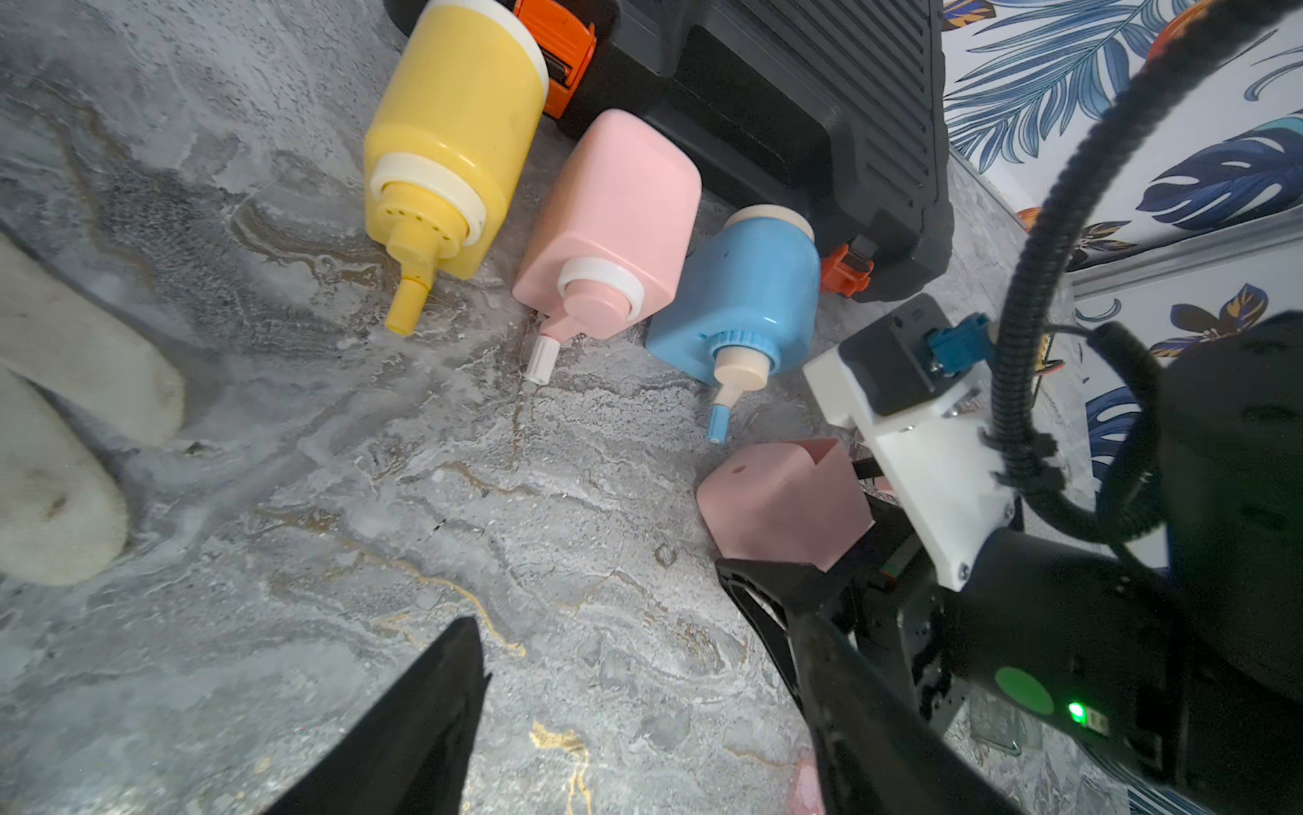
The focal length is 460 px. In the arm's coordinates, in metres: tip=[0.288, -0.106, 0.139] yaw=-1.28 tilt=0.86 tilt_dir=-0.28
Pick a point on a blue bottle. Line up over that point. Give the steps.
Blue bottle: at (741, 297)
Where the gripper would land: (487, 566)
Gap right in the image ≈ 0.084 m
Gap up in the image ≈ 0.110 m
Image right, in the arm's axes = (cos(yaw), sin(yaw)) = (cos(-1.28), sin(-1.28)) = (0.287, -0.958)
Image up, in the arm's axes = (-sin(yaw), cos(yaw)) = (0.958, 0.287)
Move = gap right × image right + gap up × image up = 0.084 × (0.287, -0.958) + 0.110 × (0.958, 0.287) = (0.129, -0.049) m
Goal = tip + move = (0.288, -0.106) + (0.129, -0.049) = (0.417, -0.155) m
Length of the move = √(0.129² + (-0.049)²) = 0.138 m
Lined up before the move (within 0.02 m)? 0.138 ≥ 0.02, so no
